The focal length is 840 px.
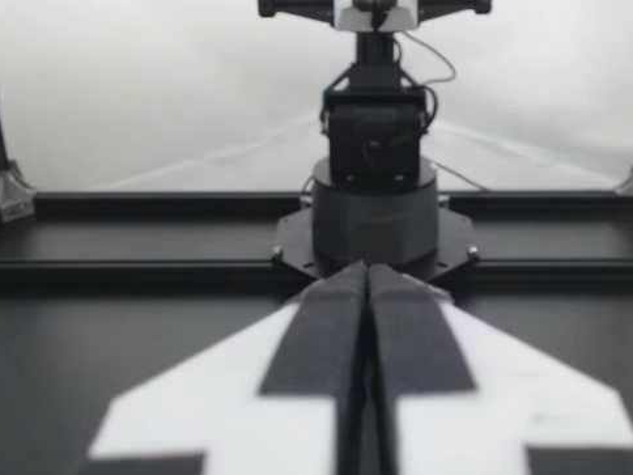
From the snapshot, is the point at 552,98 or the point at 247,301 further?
the point at 552,98

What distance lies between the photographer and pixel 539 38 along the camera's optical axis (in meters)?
0.918

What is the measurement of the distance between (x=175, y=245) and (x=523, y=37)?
0.446 m

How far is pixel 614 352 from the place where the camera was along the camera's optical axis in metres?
0.654

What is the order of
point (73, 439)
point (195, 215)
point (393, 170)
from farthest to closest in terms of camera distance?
point (195, 215) > point (393, 170) > point (73, 439)

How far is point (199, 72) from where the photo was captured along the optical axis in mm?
993

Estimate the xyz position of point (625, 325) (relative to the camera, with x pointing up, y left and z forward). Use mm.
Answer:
(-74, -260, 687)

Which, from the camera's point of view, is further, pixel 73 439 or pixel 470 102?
pixel 470 102

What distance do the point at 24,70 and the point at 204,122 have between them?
0.677ft

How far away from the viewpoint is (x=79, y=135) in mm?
995

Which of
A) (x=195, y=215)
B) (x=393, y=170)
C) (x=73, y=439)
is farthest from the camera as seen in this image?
(x=195, y=215)

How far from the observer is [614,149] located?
0.935 m

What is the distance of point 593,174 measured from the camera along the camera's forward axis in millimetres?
958

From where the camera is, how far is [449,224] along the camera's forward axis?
803mm

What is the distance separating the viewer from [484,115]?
987 millimetres

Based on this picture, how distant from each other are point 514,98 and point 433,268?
329 mm

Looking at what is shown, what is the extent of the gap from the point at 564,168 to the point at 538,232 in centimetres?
15.5

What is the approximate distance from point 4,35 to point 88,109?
11.6 centimetres

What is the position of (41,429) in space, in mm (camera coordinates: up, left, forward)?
(-136, 194, 602)

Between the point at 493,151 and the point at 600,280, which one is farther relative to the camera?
the point at 493,151

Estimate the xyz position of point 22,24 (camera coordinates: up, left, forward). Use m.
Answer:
(0.231, 0.317, 0.930)

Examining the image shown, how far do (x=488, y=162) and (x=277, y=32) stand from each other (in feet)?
0.971

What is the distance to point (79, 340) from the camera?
0.704m
